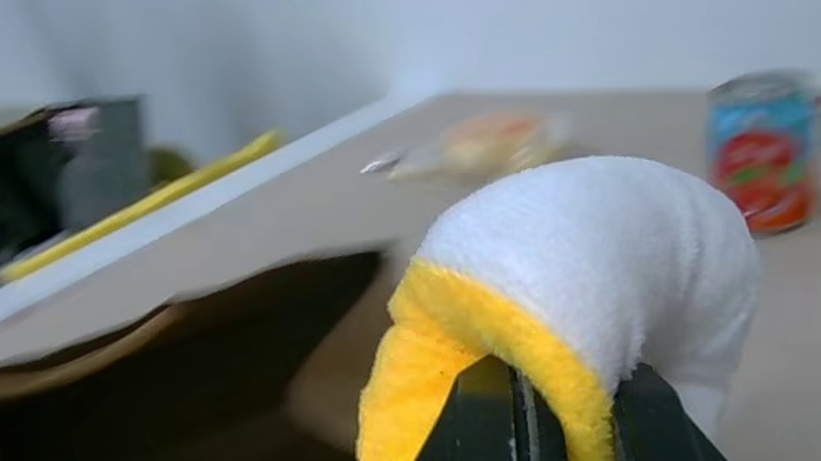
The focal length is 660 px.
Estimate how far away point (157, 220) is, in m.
0.762
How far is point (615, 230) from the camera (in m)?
0.088
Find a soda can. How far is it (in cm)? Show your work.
Location: (761, 122)
Edge pixels: (708, 153), (815, 153)
Size in pixels = 815 - 708 = 107 px
Actual size ≈ 6.3 cm
Depth = focal length × actual size / size in pixels = 660 × 6.3 / 107 = 38.9 cm
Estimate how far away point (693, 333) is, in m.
0.112
